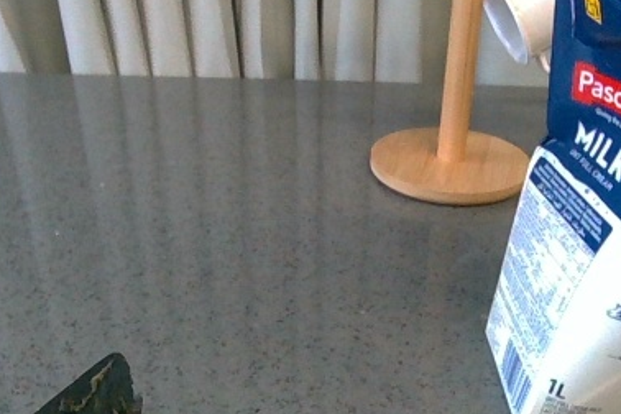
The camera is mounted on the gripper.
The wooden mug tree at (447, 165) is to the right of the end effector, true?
yes

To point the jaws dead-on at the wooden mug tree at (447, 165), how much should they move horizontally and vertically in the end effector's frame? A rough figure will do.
Shift 8 cm right and 14 cm down.

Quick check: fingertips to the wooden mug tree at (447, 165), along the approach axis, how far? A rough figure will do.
About 39 cm, forward only.

